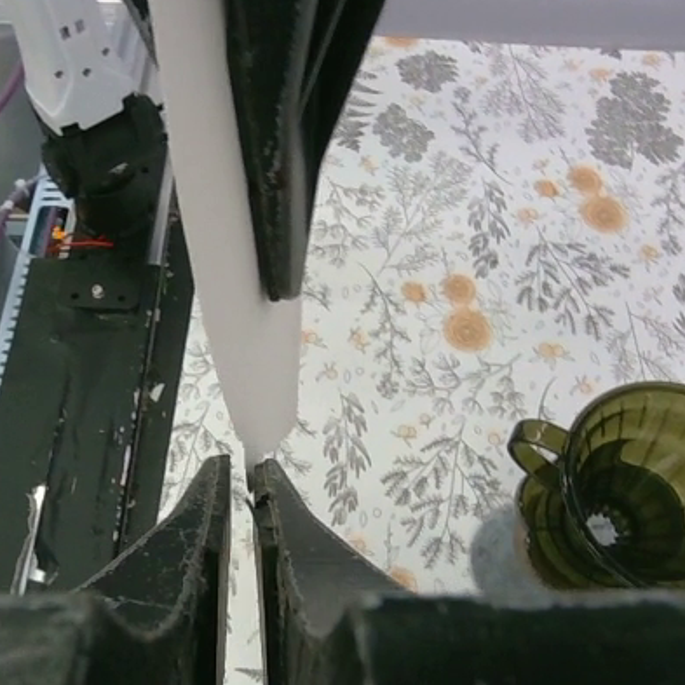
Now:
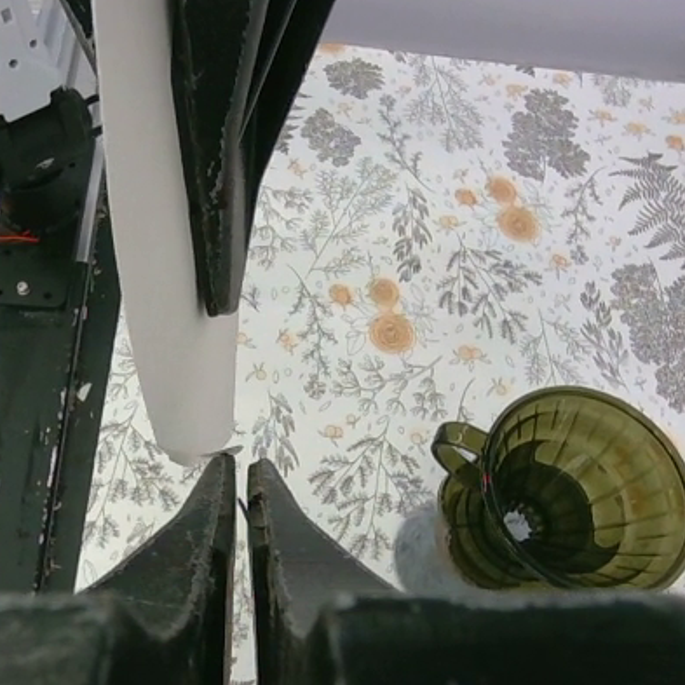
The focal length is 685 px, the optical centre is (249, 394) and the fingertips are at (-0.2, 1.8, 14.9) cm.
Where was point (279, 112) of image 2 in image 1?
[340, 90]
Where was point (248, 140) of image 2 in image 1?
[308, 120]
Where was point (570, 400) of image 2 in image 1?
[660, 395]
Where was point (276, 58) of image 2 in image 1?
[334, 34]
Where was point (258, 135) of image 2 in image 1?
[319, 115]
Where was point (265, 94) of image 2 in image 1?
[325, 72]
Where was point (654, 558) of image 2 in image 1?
out of view
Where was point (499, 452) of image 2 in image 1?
[581, 451]
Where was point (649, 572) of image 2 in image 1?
out of view
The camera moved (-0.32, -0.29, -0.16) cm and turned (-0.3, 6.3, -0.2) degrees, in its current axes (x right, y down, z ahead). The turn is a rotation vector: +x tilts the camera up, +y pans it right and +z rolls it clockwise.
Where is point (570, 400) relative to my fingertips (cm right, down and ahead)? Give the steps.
In image 1: (660, 395)
Lens distortion: small
Corrected for the turn = (660, 395) rotated by (0.3, -6.3, 0.2) degrees = (564, 393)
Disparity in y = 393 − 400 = -7 px, too small to triangulate
Estimated depth ≈ 34.1 cm
Right of the camera = (x − centre x) × depth / focal length = (570 − 249) × 34.1 / 685 = 16.0 cm
Down from the camera = (y − centre y) × depth / focal length = (400 − 394) × 34.1 / 685 = 0.3 cm
From the fingertips = (right, down, depth) − fingertips = (16.0, 0.3, 34.1) − (-0.2, 1.8, 14.9) = (16.2, -1.5, 19.2) cm
Is that point where the fingertips would close? no
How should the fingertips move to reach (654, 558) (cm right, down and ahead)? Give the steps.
In image 1: out of view, so can't triangulate
Estimated depth ≈ 32.1 cm
Right of the camera ≈ 19.2 cm
Down from the camera ≈ 7.8 cm
From the fingertips = (right, down, depth) − fingertips = (19.2, 7.8, 32.1) − (-0.2, 1.8, 14.9) = (19.4, 6.0, 17.2) cm
Is that point where the fingertips would close? no
